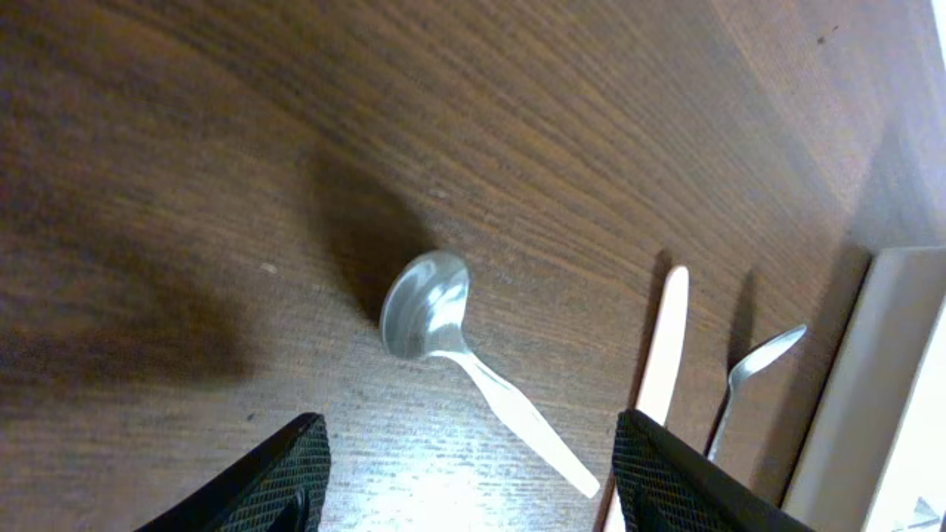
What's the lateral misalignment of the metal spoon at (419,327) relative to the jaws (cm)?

1.2 cm to the left.

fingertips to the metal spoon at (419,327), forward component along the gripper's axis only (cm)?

2.2 cm.

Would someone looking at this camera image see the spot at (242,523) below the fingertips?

Yes.

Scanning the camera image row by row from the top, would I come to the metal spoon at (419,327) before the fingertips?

Yes.

